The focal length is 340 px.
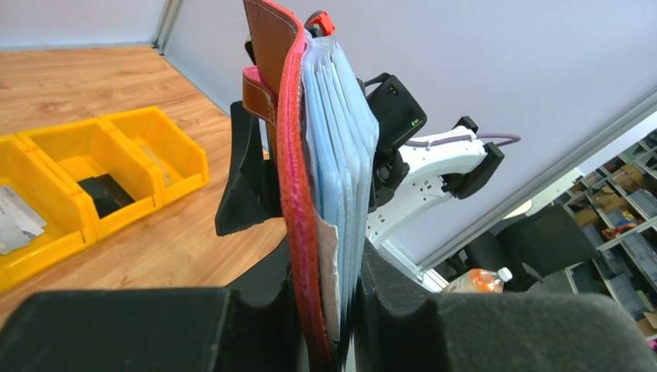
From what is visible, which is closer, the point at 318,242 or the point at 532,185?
the point at 318,242

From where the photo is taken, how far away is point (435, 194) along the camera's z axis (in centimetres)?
58.2

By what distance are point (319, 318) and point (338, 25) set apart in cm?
84.5

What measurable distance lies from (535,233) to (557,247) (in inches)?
7.32

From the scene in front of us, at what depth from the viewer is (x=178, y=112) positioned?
81.1 cm

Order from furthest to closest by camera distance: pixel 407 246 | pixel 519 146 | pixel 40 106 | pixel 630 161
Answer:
pixel 630 161
pixel 407 246
pixel 519 146
pixel 40 106

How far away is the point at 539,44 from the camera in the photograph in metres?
0.69

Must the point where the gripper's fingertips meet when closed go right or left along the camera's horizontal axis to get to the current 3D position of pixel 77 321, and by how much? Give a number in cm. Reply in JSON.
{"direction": "left", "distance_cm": 2.5}

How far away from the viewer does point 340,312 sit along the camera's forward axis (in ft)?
0.28

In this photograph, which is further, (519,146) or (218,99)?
(218,99)

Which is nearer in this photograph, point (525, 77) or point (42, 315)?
point (42, 315)

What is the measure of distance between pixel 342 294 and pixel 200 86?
1073mm

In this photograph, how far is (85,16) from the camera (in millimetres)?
741

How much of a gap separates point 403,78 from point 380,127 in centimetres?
53.4

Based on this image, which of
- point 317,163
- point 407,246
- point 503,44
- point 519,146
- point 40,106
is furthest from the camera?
point 407,246

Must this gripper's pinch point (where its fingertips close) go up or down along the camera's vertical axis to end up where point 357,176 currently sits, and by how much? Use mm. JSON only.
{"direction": "up", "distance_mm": 22}

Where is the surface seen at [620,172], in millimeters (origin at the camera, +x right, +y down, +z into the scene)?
(4099, -244, 4737)

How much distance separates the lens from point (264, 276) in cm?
9.0

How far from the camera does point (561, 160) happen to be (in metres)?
0.76

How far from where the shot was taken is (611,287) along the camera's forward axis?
3928 millimetres

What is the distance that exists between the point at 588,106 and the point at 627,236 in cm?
467.6

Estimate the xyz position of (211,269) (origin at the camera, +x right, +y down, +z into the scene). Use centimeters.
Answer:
(-21.9, 14.2, 59.3)

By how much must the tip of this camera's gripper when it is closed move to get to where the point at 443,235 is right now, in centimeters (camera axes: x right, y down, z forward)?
(30.6, 11.2, 78.6)

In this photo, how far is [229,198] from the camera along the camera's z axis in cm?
22.3

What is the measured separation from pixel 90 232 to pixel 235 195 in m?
0.37

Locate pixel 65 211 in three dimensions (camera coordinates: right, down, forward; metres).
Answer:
(-0.377, 0.032, 0.463)

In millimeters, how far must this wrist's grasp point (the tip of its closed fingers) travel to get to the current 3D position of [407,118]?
211
